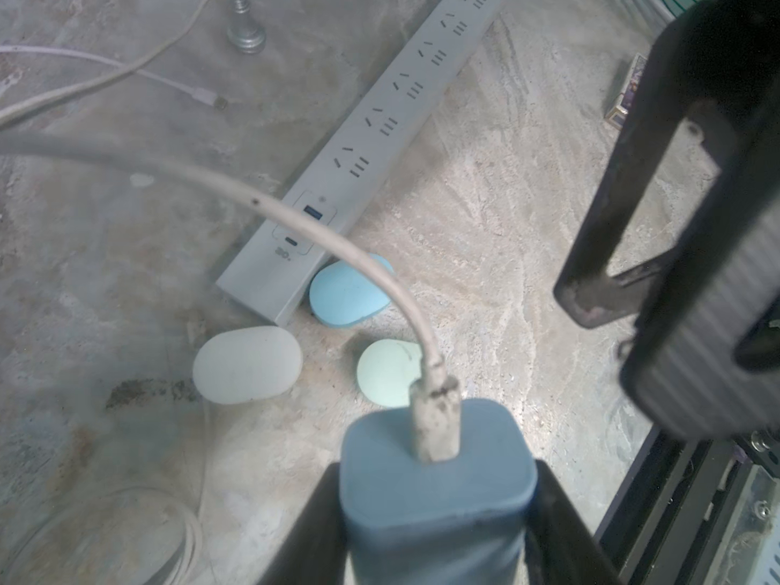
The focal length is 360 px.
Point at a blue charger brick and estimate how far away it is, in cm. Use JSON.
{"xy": [432, 487], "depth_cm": 6.9}
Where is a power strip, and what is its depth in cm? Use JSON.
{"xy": [409, 92], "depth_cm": 29.1}
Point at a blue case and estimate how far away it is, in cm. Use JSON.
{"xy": [350, 298], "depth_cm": 23.9}
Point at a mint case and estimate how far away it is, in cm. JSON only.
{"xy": [388, 373], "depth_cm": 23.2}
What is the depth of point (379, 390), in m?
0.23
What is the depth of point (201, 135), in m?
0.27
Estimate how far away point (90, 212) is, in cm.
24.0
